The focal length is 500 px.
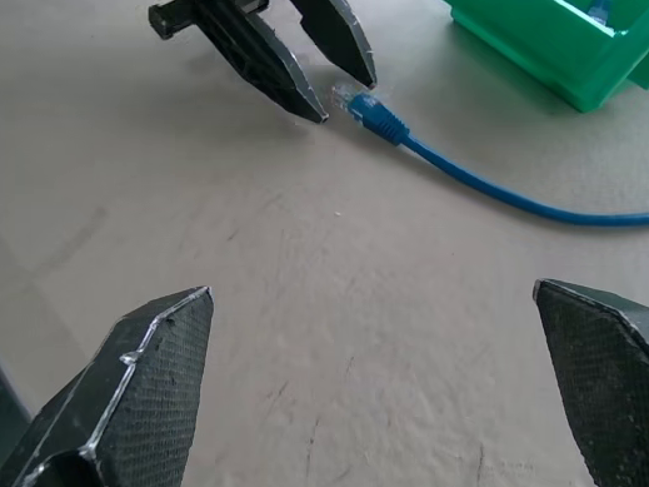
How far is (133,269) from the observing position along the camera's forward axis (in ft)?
0.605

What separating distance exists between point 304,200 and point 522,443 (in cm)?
11.9

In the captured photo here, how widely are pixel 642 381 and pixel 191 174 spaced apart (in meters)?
0.183

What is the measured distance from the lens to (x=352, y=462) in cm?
14.9

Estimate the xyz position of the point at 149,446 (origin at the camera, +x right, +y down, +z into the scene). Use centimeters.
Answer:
(-2.5, 2.9, 7.0)

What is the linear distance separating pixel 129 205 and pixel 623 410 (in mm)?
184

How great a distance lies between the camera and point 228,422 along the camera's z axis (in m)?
0.154

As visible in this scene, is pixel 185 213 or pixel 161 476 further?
pixel 185 213

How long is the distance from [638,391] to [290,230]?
0.470 ft

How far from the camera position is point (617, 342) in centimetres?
7.3

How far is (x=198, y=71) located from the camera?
0.250 metres

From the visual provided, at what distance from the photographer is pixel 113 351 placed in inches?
2.82

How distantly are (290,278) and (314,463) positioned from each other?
0.065 meters

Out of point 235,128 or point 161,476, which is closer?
point 161,476

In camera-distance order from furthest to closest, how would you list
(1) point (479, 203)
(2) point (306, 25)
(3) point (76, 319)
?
1. (2) point (306, 25)
2. (1) point (479, 203)
3. (3) point (76, 319)

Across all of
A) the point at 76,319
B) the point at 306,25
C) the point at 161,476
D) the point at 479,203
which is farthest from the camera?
the point at 306,25

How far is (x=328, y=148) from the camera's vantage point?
8.75 inches

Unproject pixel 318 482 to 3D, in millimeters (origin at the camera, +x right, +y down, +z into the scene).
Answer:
(-2, 71, 145)

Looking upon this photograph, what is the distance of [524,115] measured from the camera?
0.236 m

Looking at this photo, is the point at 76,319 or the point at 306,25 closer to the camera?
the point at 76,319

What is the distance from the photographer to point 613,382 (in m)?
0.074

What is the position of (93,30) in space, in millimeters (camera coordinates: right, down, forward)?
(-126, -116, 267)

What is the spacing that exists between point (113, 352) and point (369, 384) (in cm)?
10.6
